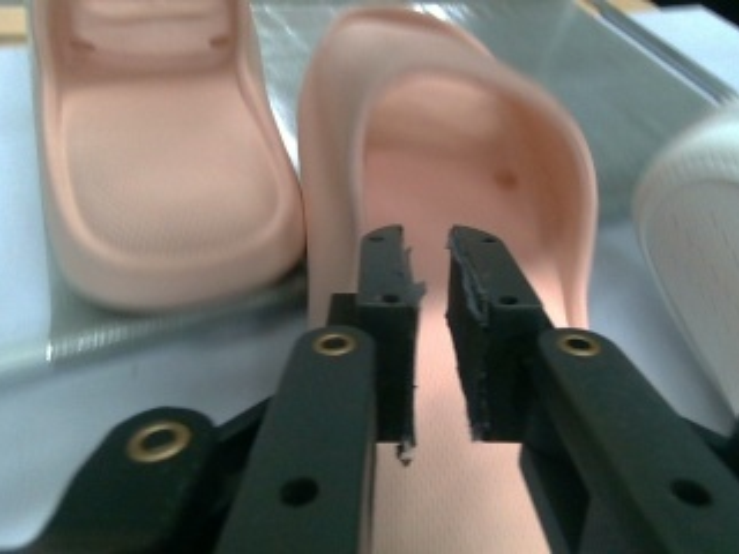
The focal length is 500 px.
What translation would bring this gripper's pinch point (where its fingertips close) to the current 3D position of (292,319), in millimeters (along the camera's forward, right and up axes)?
(81, -45, -14)

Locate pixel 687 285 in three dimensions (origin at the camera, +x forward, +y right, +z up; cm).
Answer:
(17.0, 11.2, -0.3)

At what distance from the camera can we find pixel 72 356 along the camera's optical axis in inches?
6.57

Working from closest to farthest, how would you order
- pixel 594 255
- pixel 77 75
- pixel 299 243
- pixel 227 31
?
pixel 299 243 → pixel 77 75 → pixel 594 255 → pixel 227 31

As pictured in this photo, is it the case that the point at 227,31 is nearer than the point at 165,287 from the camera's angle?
No

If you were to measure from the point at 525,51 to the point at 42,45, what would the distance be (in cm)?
30.4

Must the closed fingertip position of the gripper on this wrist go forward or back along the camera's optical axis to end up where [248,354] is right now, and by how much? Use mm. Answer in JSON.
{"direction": "forward", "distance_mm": 69}

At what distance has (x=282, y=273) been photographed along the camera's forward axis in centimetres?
18.4

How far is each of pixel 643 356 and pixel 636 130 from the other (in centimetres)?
18.3

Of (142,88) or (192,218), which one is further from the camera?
(142,88)

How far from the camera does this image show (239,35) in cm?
23.6

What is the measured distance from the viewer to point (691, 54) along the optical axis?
0.416 meters

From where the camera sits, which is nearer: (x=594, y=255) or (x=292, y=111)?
(x=594, y=255)

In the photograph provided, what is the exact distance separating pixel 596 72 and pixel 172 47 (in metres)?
0.291

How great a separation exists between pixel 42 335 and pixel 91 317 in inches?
0.59

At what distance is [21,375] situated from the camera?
0.161 meters

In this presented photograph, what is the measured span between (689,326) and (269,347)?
153 millimetres

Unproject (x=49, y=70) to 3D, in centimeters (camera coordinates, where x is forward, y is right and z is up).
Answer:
(20.1, -12.4, 8.1)

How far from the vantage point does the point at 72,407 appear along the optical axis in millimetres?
160

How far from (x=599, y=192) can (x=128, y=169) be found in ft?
0.747

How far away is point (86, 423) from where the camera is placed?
0.517 feet

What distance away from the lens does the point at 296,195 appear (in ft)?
0.623

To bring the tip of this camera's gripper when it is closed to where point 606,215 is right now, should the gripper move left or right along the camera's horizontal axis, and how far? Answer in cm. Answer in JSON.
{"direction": "right", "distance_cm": 10.8}

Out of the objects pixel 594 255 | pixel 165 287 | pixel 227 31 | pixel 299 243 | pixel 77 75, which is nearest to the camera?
pixel 165 287

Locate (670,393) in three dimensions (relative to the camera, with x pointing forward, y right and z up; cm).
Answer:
(19.4, 12.1, -4.7)

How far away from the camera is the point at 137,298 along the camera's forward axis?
16.2cm

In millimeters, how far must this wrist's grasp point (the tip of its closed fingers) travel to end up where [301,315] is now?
93
